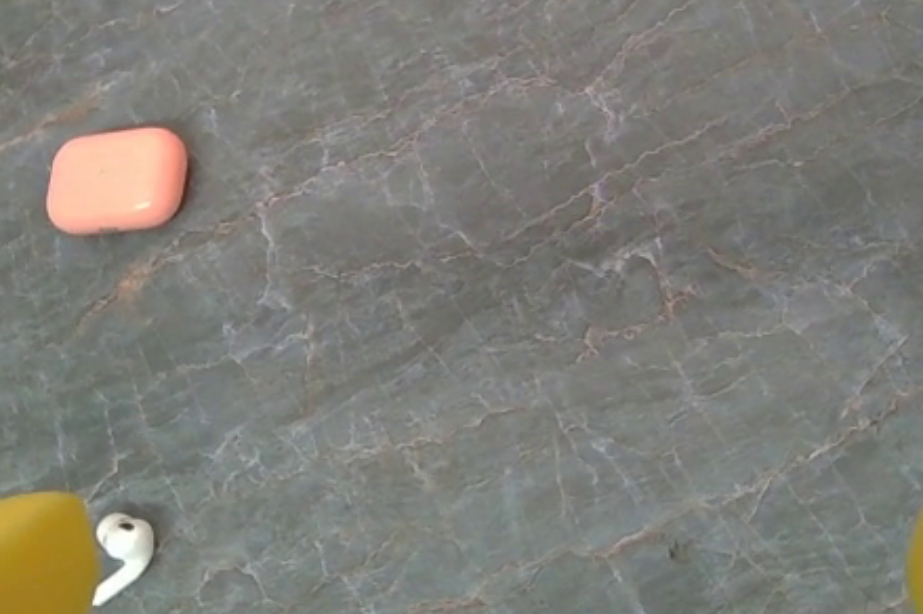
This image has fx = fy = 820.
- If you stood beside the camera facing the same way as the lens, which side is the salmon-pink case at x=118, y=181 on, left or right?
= left
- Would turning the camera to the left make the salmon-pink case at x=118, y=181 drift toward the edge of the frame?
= no
